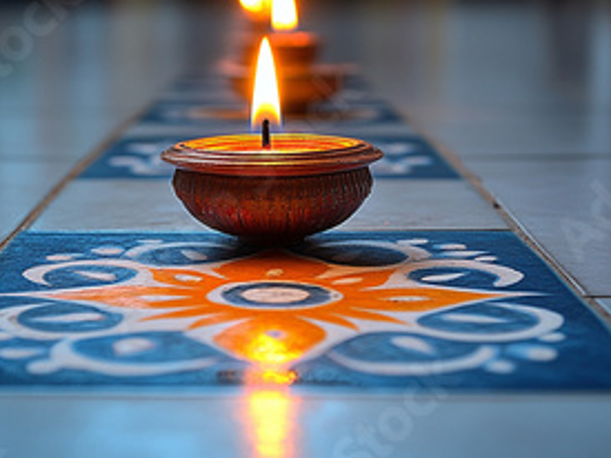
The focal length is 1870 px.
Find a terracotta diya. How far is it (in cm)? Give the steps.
Position in the image: (272, 174)
Endpoints: (163, 158), (372, 178)
Apparent span = sqrt((372 - 163)^2 + (178 - 158)^2) = 210 px
Actual span: about 8.1 cm
Depth = focal length * actual span / apparent span = 1870 * 8.1 / 210 = 72.1 cm
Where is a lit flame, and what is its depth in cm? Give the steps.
Position in the image: (265, 90)
Endpoints: (265, 38), (272, 127)
Apparent span = sqrt((272 - 265)^2 + (127 - 38)^2) = 89 px
Actual span: about 3.5 cm
Depth = focal length * actual span / apparent span = 1870 * 3.5 / 89 = 73.5 cm
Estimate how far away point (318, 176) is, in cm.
72.1
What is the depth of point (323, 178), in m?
0.723
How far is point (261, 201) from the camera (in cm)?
72.0
